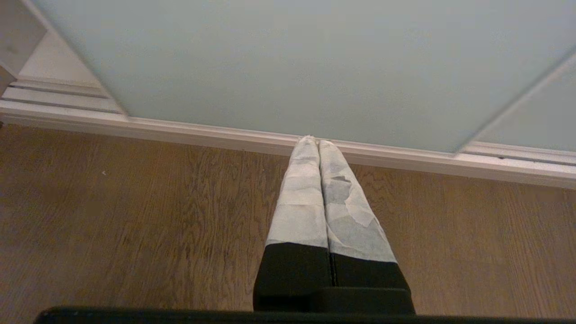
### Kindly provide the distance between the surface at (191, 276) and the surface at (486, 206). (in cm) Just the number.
73.1

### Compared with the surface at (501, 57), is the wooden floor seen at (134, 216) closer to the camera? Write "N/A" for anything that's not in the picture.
No

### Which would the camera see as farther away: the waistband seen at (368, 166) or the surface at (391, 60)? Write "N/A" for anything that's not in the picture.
N/A

